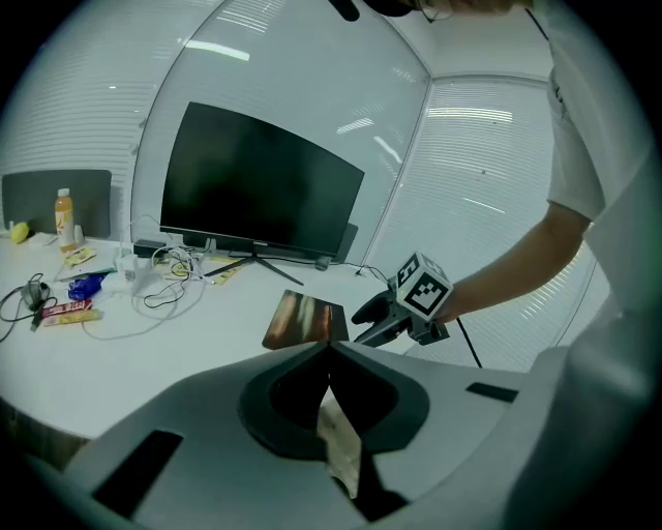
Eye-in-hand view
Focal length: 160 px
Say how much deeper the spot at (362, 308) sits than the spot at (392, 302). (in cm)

6.5 cm

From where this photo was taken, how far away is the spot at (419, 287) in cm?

20.3 cm

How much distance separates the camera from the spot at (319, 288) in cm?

58.7 cm

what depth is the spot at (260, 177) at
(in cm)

39.1 cm

